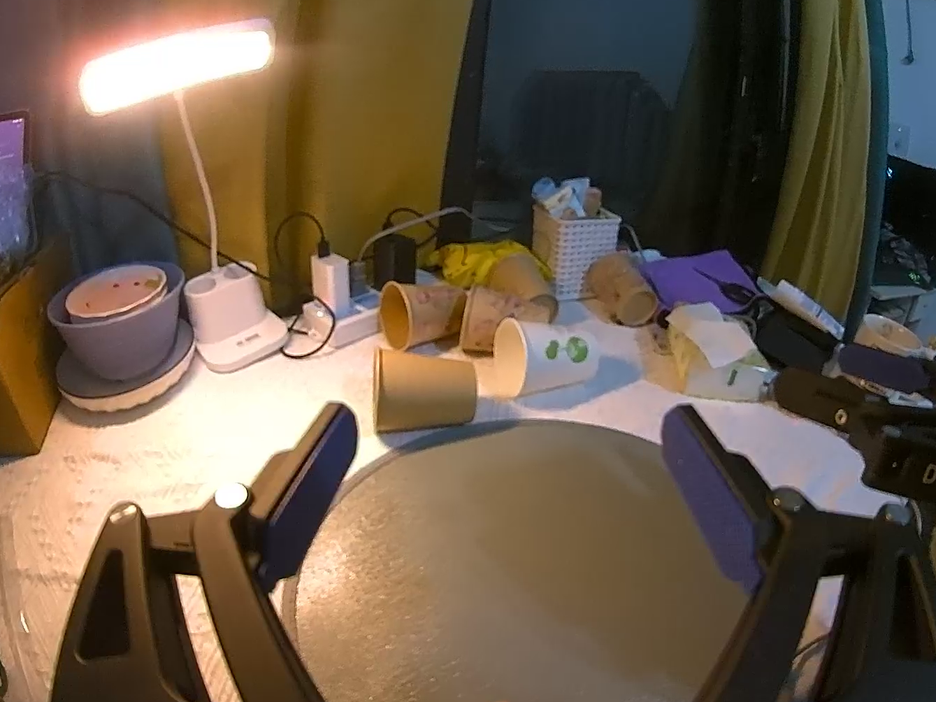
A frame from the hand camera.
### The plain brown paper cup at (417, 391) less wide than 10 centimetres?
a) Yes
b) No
a) Yes

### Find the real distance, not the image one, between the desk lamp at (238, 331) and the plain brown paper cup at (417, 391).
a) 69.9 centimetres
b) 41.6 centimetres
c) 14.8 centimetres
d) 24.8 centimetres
d) 24.8 centimetres

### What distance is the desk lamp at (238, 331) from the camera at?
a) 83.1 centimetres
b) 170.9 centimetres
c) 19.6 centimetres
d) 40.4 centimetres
d) 40.4 centimetres

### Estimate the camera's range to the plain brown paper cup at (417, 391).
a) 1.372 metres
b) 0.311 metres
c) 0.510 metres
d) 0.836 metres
b) 0.311 metres

